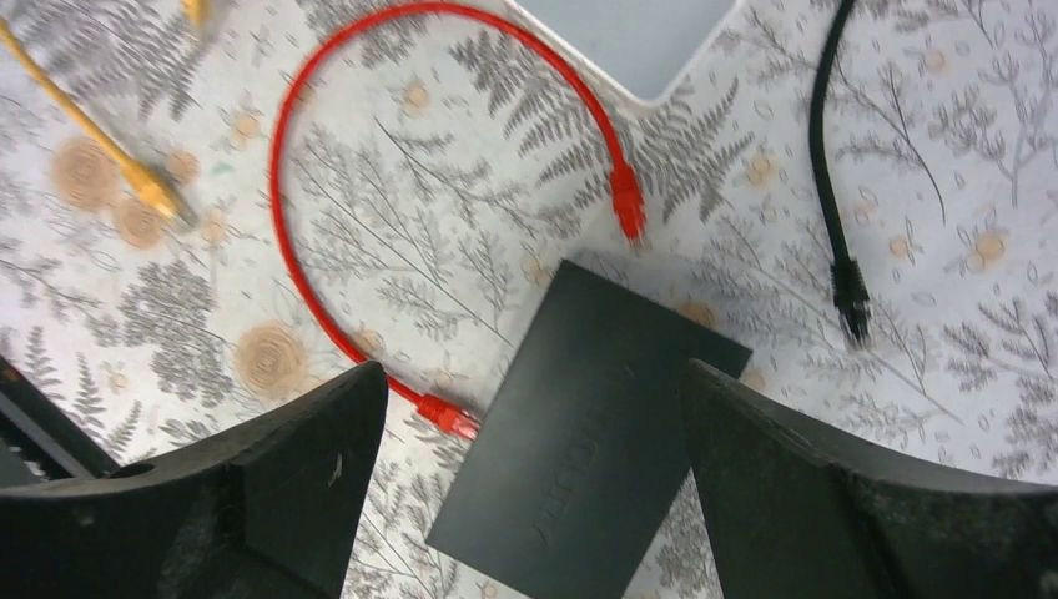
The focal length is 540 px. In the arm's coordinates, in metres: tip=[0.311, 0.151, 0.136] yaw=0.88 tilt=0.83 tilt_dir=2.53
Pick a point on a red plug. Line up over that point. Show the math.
Red plug: pixel (626, 192)
Going straight down, the gripper lands at: (553, 333)
Gap right in the picture ≈ 0.035 m
Gap up in the picture ≈ 0.068 m
Picture right, in the arm's axes = (cos(yaw), sin(yaw)) = (cos(0.88), sin(0.88)) = (0.637, 0.771)
Picture up, in the arm's axes = (-sin(yaw), cos(yaw)) = (-0.771, 0.637)
Move = gap right · picture right + gap up · picture up = 0.035 · (0.637, 0.771) + 0.068 · (-0.771, 0.637) = (-0.030, 0.070) m
Goal = tip + move = (0.311, 0.151) + (-0.030, 0.070) = (0.281, 0.221) m
Length of the move = √((-0.030)² + 0.070²) = 0.076 m
Lined up already (within 0.02 m)? 0.076 ≥ 0.02, so no
